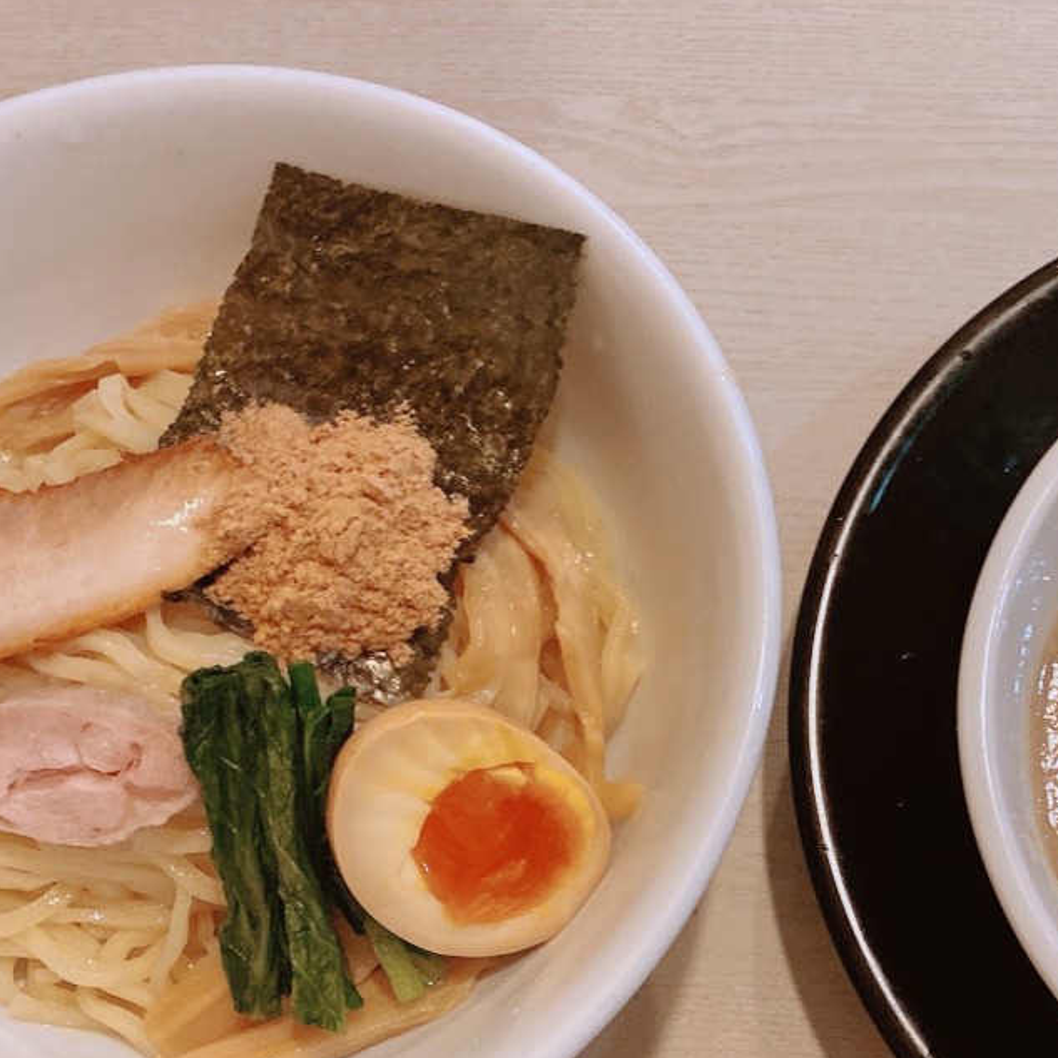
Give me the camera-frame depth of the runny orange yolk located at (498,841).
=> Close to 328mm.
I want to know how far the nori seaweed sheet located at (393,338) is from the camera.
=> 352mm from the camera.
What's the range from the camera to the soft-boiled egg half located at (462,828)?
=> The soft-boiled egg half located at (462,828) sits about 326mm away.
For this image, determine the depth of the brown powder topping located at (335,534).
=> Maybe 338mm.
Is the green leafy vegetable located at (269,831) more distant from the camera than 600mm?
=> No
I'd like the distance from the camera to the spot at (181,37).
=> Roughly 407mm.
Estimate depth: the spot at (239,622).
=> Estimated at 351mm.
